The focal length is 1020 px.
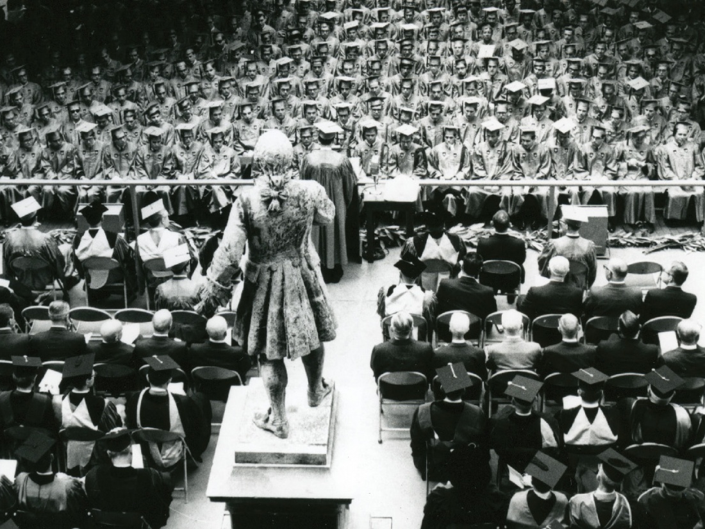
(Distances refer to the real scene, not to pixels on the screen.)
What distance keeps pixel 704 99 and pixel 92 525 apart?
10.7 m

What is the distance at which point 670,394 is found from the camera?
687cm

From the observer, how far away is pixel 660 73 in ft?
47.3

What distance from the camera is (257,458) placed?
567 cm

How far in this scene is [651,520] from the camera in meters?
6.12

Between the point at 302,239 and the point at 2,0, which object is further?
the point at 2,0

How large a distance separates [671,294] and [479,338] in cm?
161

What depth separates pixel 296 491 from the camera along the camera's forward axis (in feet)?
18.3

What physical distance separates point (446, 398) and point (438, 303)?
1.87m

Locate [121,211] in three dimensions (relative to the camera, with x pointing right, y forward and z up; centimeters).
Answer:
(-226, 1008, 51)

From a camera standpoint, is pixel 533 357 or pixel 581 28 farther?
pixel 581 28

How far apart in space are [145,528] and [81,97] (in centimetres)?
963

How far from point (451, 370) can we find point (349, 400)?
996 mm

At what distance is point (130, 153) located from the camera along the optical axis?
13077 mm

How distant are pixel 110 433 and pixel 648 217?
281 inches

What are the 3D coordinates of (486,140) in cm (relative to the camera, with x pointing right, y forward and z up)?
(167, 1273, 154)

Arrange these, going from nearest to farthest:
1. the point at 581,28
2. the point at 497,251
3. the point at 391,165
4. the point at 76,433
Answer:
the point at 76,433, the point at 497,251, the point at 391,165, the point at 581,28

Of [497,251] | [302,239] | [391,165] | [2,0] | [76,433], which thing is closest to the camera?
[302,239]

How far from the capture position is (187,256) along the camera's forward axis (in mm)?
8883

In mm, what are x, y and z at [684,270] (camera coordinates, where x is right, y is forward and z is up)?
(2709, 8292, -52)

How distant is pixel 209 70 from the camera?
49.7 ft

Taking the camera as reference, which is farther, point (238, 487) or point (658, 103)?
point (658, 103)

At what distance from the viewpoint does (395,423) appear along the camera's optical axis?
7889 mm
